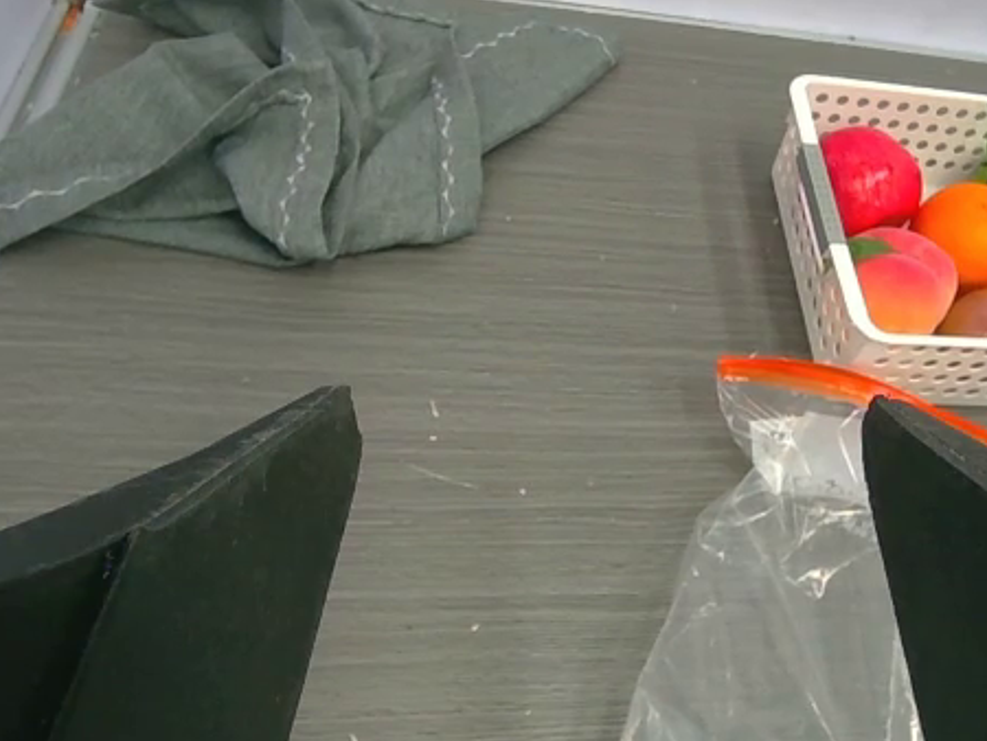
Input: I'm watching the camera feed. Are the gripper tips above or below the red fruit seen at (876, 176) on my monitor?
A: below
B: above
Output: A
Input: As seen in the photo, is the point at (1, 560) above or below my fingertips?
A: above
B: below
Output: B
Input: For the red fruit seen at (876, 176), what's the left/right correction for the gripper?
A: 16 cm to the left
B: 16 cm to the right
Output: B
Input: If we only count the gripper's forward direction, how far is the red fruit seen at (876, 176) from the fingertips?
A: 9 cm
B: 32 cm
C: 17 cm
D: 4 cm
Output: B
